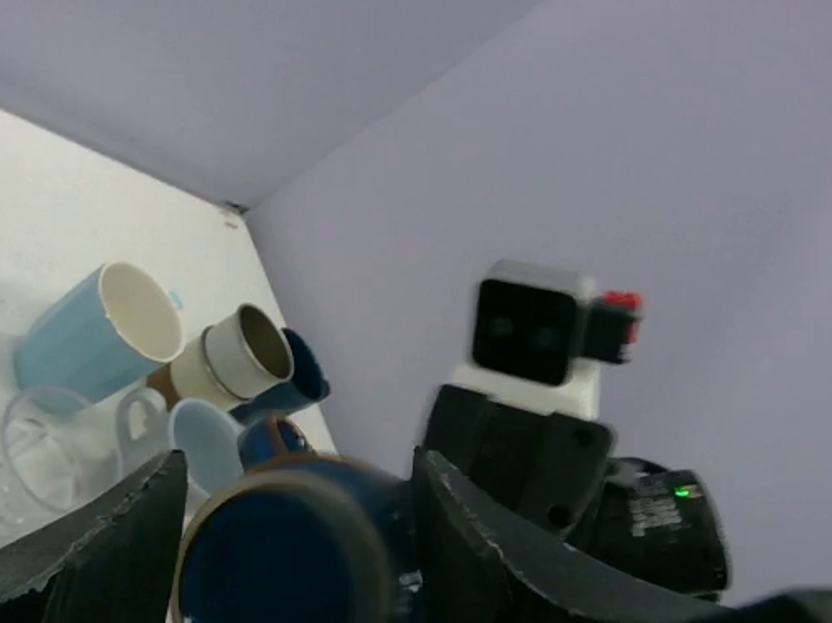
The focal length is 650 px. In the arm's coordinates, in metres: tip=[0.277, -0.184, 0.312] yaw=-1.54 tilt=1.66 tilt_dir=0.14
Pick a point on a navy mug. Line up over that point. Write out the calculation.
Navy mug: pixel (298, 598)
Spot straight below the gripper: (293, 495)
Gap right in the picture ≈ -0.001 m
Gap up in the picture ≈ -0.029 m
Picture right, in the arm's axes = (cos(yaw), sin(yaw)) = (cos(-1.54), sin(-1.54)) = (0.031, -1.000)
Picture up, in the arm's axes = (-sin(yaw), cos(yaw)) = (1.000, 0.031)
Move = gap right × picture right + gap up × picture up = -0.001 × (0.031, -1.000) + (-0.029) × (1.000, 0.031) = (-0.029, 0.000) m
New position = tip + move = (0.277, -0.184) + (-0.029, 0.000) = (0.248, -0.184) m
Length of the move = √((-0.029)² + 0.000²) = 0.029 m
Already lined up (within 0.02 m)? 0.029 ≥ 0.02, so no
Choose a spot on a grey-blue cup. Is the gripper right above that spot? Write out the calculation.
Grey-blue cup: pixel (112, 331)
Spot straight below the gripper: (293, 495)
Gap right in the picture ≈ 0.028 m, ignoring height (the point only appears left of the landing spot because of the viewpoint)
Gap up in the picture ≈ 0.258 m
Picture right, in the arm's axes = (cos(yaw), sin(yaw)) = (cos(-1.54), sin(-1.54)) = (0.031, -1.000)
Picture up, in the arm's axes = (-sin(yaw), cos(yaw)) = (1.000, 0.031)
Move = gap right × picture right + gap up × picture up = 0.028 × (0.031, -1.000) + 0.258 × (1.000, 0.031) = (0.259, -0.020) m
New position = tip + move = (0.277, -0.184) + (0.259, -0.020) = (0.536, -0.204) m
Length of the move = √(0.259² + (-0.020)²) = 0.260 m
Lined up (within 0.02 m)? 0.260 ≥ 0.02, so no
